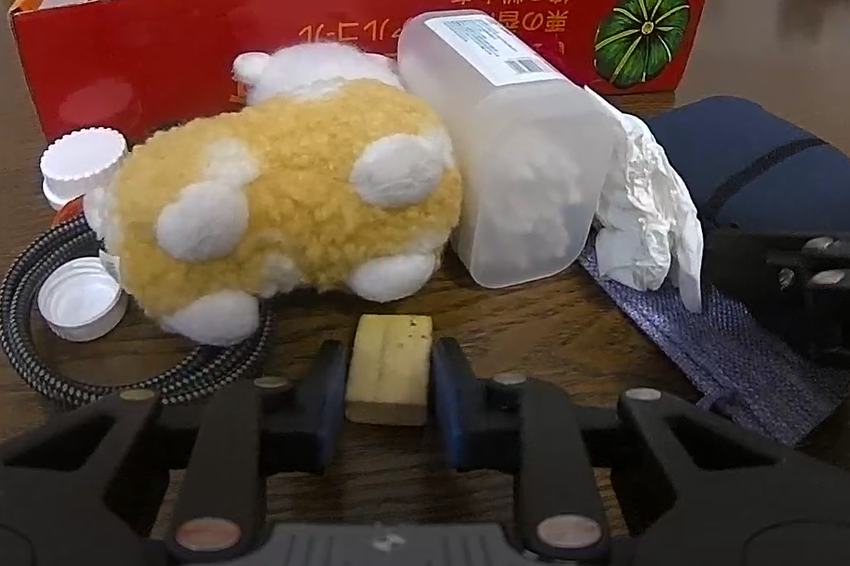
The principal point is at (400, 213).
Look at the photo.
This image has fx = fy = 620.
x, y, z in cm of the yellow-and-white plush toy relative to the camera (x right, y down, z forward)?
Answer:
-1.5, -0.5, 15.4
